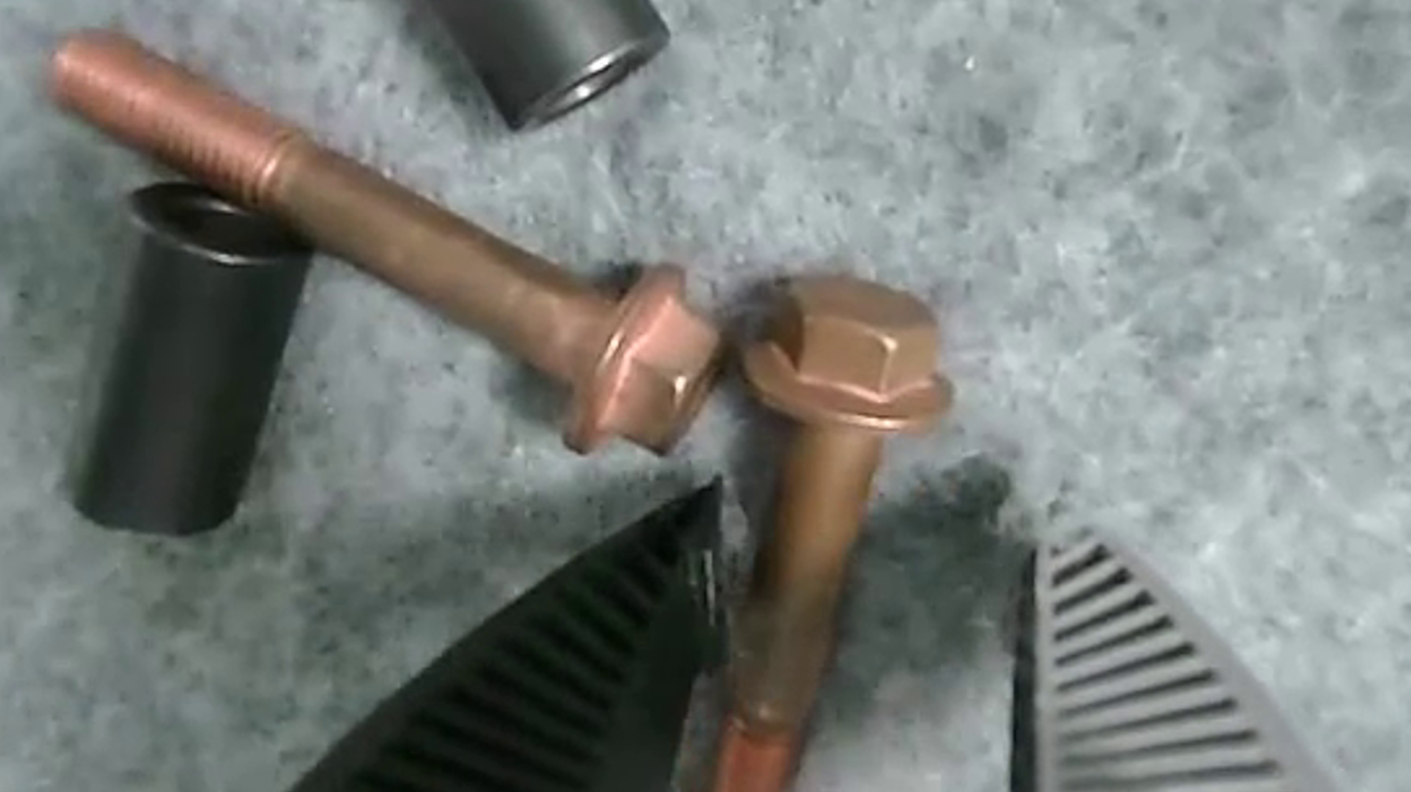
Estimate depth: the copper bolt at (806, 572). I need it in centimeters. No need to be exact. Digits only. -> 12
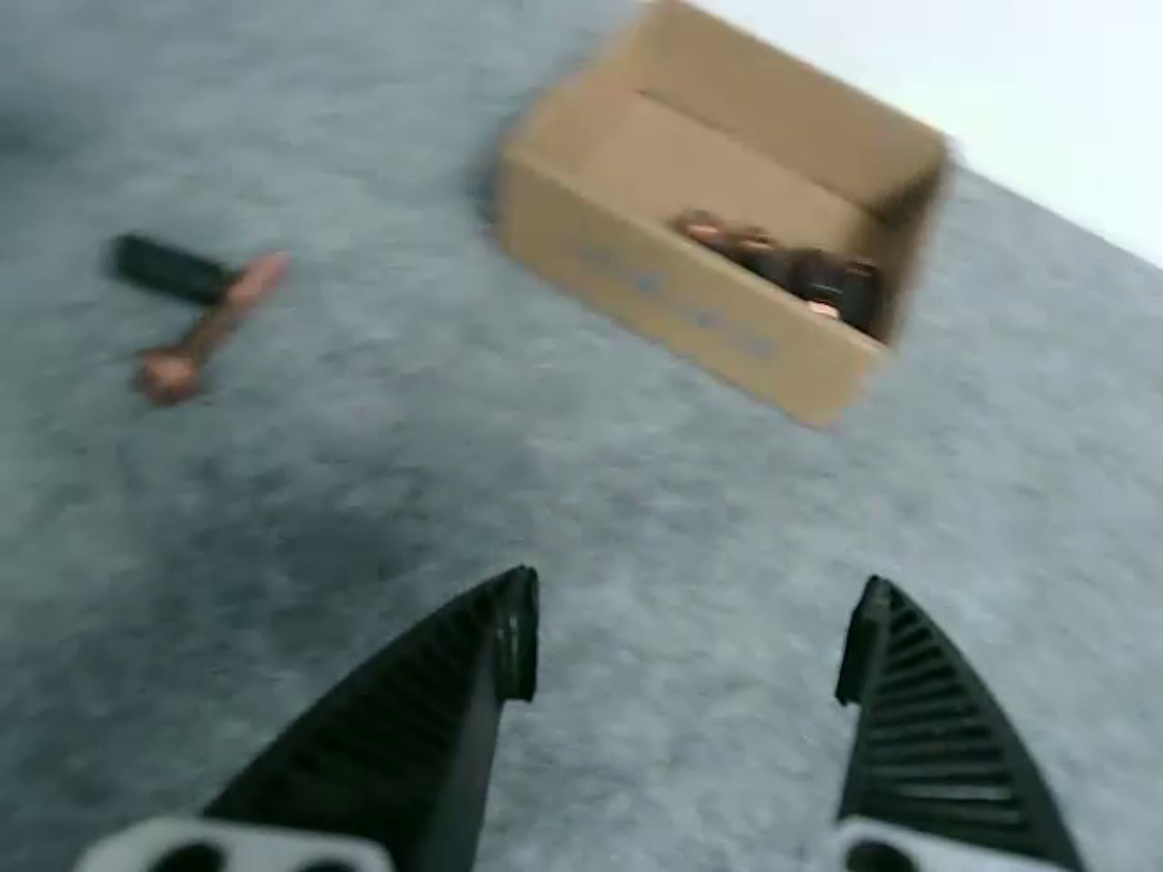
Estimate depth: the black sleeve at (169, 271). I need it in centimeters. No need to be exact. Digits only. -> 27
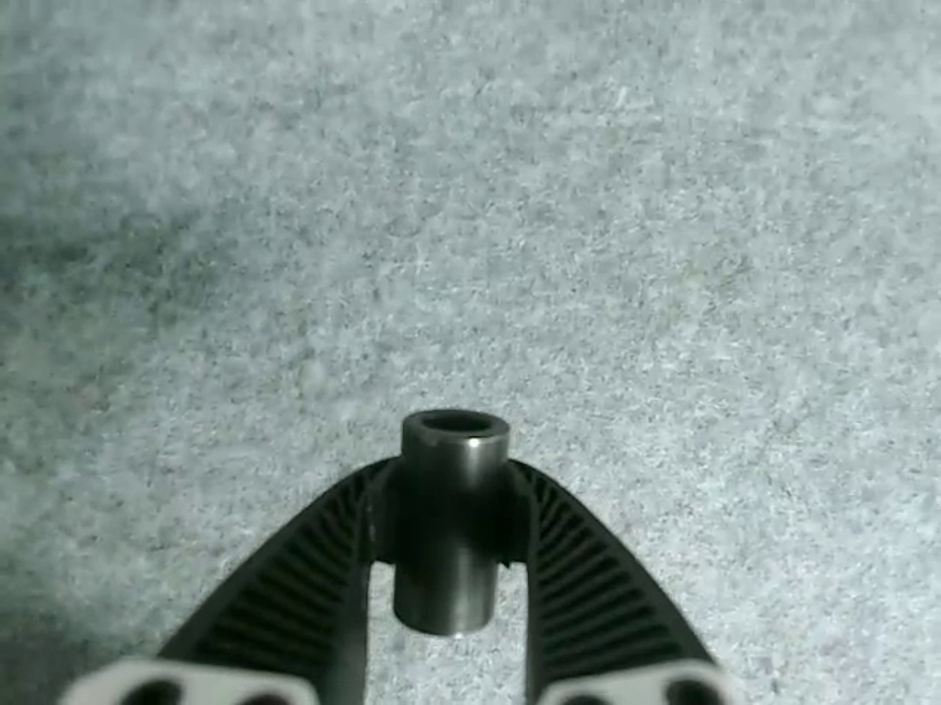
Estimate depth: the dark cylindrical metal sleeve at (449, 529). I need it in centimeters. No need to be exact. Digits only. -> 12
